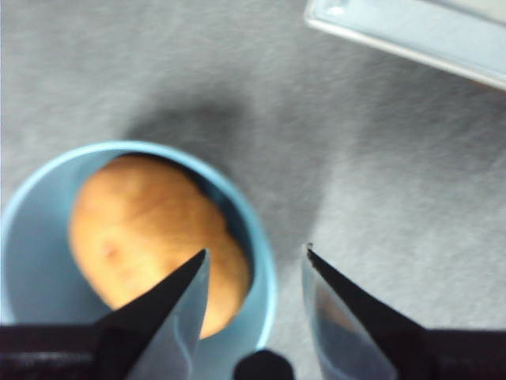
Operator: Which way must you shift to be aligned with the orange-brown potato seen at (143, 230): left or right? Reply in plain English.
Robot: Left.
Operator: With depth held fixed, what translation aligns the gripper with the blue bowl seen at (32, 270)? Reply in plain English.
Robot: Move 0.105 metres left and 0.023 metres down.
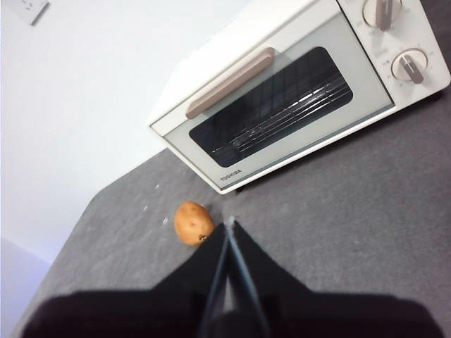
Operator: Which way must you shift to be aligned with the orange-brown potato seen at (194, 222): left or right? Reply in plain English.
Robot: Left.
